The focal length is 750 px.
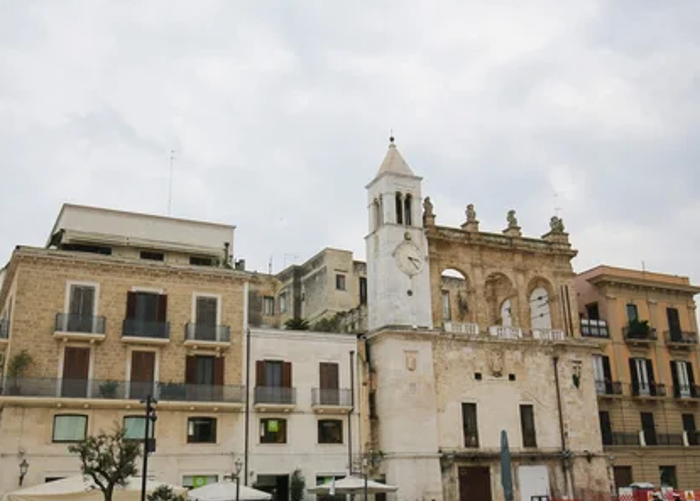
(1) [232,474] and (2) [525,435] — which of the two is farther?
(2) [525,435]

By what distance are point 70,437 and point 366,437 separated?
537 inches

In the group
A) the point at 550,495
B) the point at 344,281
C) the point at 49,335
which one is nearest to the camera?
the point at 49,335

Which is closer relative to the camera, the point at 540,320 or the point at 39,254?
the point at 39,254

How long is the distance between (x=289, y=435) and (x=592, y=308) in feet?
75.8

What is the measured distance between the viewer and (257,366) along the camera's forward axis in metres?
35.7

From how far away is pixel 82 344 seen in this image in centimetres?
3271

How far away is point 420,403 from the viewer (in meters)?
37.5

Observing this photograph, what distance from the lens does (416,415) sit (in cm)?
3724

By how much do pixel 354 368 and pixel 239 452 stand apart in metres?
7.20

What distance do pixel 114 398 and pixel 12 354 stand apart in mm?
4322

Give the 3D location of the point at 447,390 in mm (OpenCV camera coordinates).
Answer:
(5041, 7228, 38707)

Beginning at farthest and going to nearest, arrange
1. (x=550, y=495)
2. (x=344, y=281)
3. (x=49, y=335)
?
1. (x=344, y=281)
2. (x=550, y=495)
3. (x=49, y=335)

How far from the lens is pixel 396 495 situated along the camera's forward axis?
36.2m

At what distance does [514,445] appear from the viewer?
3909cm

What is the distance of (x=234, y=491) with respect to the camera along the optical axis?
2810 cm

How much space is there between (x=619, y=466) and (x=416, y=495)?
1474 centimetres

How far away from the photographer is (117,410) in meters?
32.3

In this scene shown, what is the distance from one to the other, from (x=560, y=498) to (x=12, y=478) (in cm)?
2592

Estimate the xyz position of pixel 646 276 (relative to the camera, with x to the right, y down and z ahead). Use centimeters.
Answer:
(1992, 177, 4949)

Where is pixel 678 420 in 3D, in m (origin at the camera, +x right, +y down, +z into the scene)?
(20.67, 10.70, 46.15)

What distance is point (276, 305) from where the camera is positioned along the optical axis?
181ft

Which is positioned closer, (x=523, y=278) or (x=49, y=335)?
(x=49, y=335)
